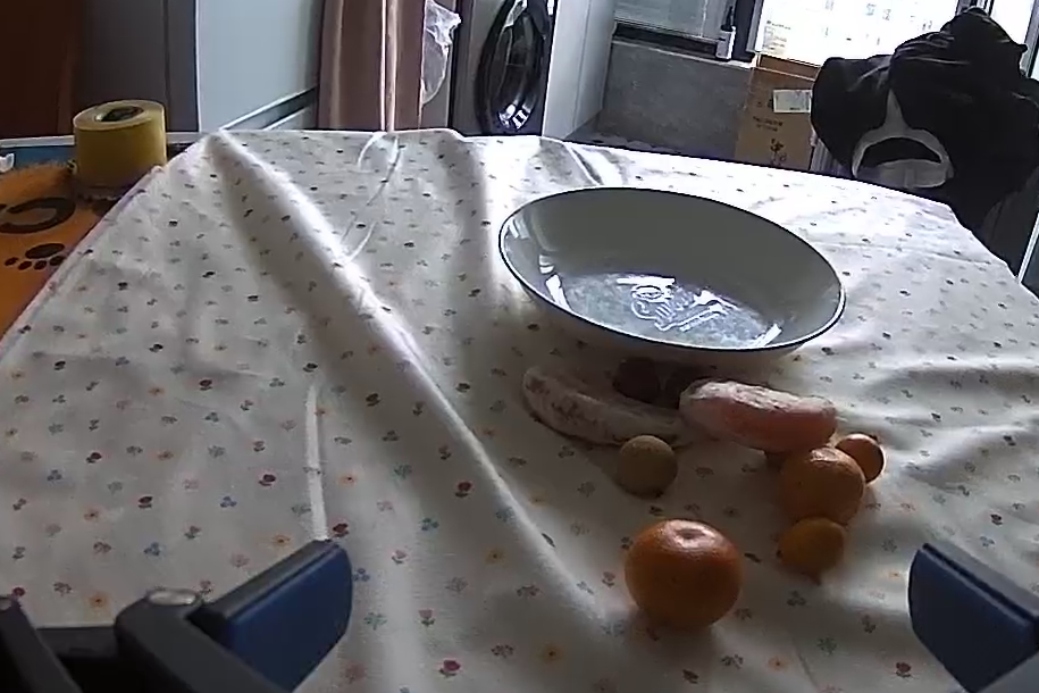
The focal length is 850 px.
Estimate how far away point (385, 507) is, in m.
0.341
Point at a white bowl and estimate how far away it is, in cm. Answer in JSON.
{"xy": [669, 282], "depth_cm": 53.7}
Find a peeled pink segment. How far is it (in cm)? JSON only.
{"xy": [755, 415], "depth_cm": 37.8}
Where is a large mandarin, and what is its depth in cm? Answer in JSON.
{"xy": [681, 572], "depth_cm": 29.8}
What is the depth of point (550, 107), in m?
2.534
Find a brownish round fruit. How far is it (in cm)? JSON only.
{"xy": [647, 464], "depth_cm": 36.8}
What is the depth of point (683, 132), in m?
3.062
